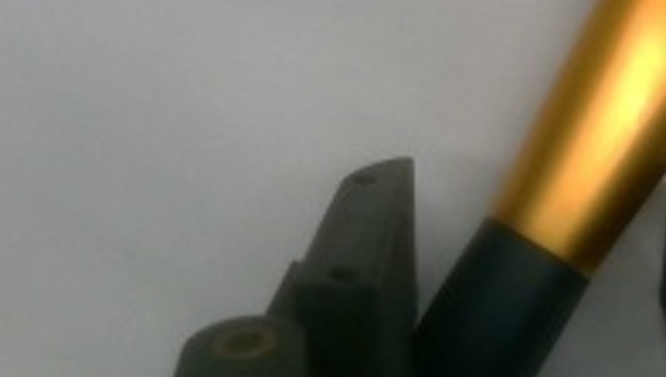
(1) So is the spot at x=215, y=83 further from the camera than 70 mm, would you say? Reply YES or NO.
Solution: YES
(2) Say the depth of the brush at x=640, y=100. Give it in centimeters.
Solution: Somewhere near 8.3 cm.
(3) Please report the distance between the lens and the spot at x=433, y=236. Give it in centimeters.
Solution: Estimated at 11.5 cm.
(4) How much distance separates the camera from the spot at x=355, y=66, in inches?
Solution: Approximately 4.7 in.
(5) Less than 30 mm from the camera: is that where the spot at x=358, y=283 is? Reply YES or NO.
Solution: NO
